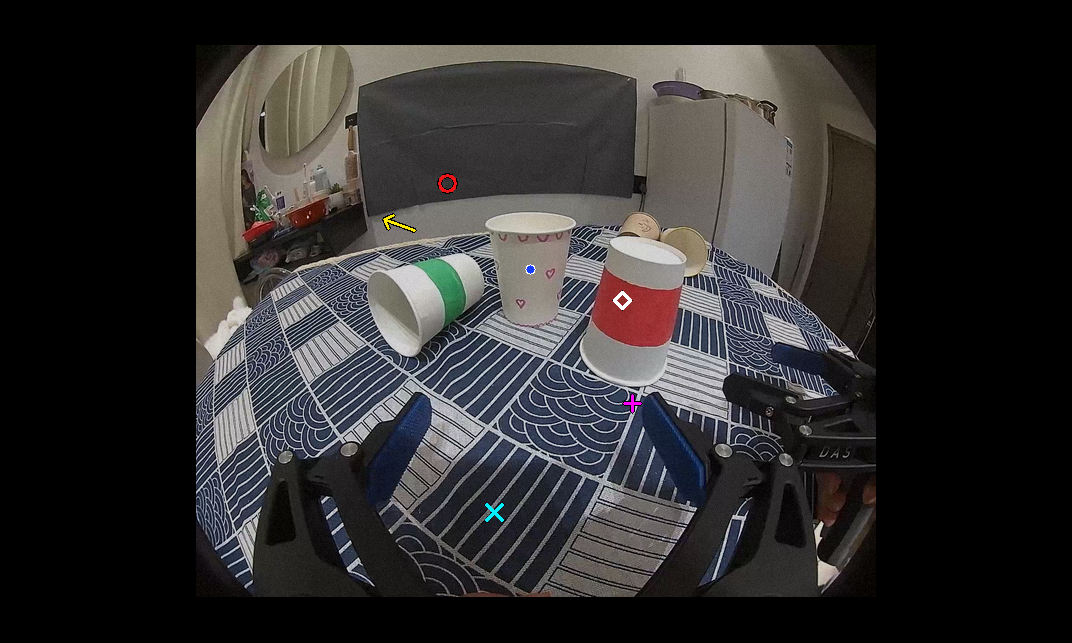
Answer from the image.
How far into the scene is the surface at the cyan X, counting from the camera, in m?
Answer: That's 0.104 meters.
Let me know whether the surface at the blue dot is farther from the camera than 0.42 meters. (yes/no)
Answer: No
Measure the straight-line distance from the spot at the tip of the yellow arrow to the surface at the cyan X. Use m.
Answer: 1.130 meters or so.
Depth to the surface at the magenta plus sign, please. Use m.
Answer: It's 0.165 meters away.
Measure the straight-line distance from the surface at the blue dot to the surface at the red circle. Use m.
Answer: About 0.907 meters apart.
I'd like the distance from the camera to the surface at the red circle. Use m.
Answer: The camera is 0.878 meters from the surface at the red circle.
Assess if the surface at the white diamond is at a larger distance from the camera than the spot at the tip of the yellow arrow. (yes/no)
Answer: No
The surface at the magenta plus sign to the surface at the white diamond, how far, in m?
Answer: About 0.070 meters.
